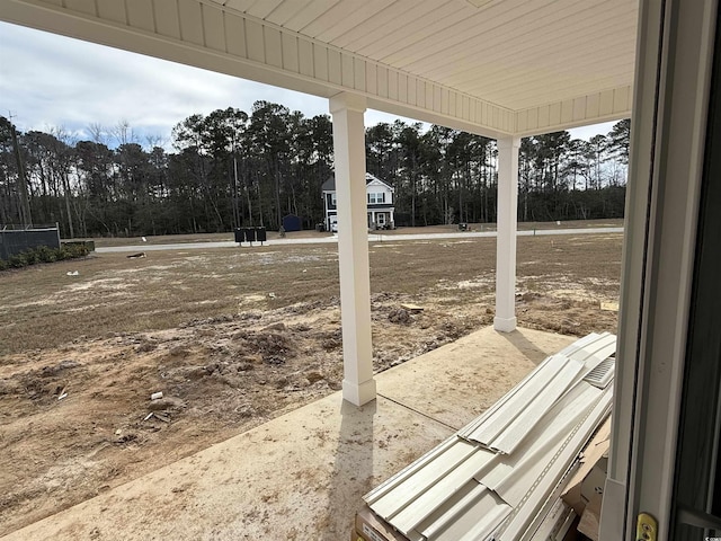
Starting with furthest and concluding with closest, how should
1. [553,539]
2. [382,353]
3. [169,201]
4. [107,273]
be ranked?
1. [169,201]
2. [107,273]
3. [382,353]
4. [553,539]

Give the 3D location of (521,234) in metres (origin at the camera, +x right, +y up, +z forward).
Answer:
(8.19, 1.81, 18.73)

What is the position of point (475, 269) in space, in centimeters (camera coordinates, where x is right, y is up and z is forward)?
(310, 2, 987)

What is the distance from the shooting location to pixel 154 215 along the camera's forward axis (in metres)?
25.9

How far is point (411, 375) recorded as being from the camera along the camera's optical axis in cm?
336

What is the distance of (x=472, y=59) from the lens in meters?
2.51

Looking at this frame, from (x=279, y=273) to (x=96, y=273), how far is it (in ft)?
17.5

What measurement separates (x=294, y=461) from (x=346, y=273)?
1.30 metres

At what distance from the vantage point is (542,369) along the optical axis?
2590mm

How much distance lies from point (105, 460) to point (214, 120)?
96.8ft

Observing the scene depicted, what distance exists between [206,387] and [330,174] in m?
26.3

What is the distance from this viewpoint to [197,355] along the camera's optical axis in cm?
420

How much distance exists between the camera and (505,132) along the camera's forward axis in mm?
3889

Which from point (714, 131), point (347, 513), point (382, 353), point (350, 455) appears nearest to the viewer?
point (714, 131)

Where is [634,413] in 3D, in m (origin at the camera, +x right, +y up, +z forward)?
(0.39, -0.20, 0.52)

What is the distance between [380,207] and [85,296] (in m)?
22.1

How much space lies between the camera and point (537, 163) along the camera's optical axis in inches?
1212

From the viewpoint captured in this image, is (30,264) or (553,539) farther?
(30,264)

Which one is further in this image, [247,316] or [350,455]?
[247,316]

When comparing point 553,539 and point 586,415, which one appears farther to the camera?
point 586,415

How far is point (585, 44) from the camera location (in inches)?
91.5

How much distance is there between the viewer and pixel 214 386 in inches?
136

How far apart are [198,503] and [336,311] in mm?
4214
